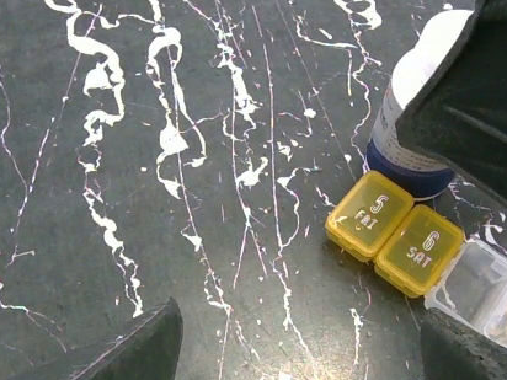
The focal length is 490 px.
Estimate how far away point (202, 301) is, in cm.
23.1
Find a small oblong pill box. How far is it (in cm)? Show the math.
Pixel: (371, 212)
Edge pixels: (345, 197), (392, 233)
Apparent size = √((392 - 345)² + (233 - 197)²) = 59 px
Physical size ≈ 2.8 cm
Distance = focal length × physical size / apparent size = 490 × 2.8 / 59 = 23.3 cm
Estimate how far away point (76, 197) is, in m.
0.246
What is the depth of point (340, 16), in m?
0.313
